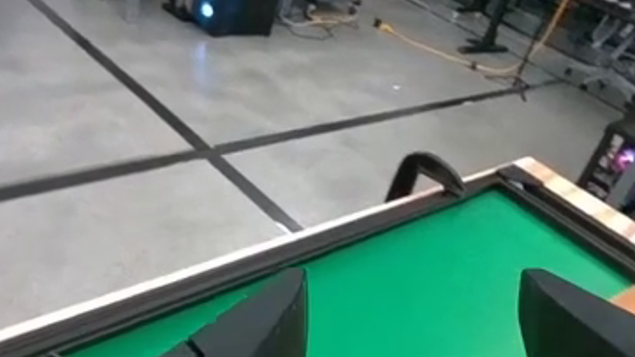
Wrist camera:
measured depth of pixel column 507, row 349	549 millimeters
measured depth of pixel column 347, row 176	2447 millimeters
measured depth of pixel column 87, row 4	3343 millimeters
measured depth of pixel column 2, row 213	1771 millimeters
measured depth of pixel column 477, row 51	4496 millimeters
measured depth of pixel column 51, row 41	2821 millimeters
